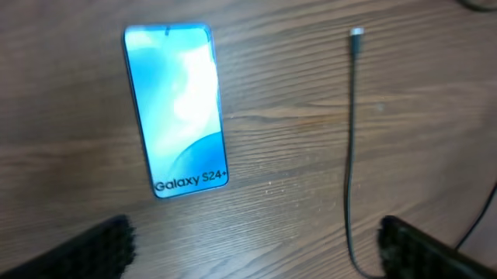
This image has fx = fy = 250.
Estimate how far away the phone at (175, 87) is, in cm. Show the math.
True size ≈ 16.0 cm
Edge pixels: (165, 25), (193, 191)
Apparent size = √((193 − 165)² + (191 − 25)²) = 168 px
Depth = focal length × true size / apparent size = 250 × 16.0 / 168 = 23.8 cm
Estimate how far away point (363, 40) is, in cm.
29.9
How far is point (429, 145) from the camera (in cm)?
36.3
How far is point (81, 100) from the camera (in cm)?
22.0
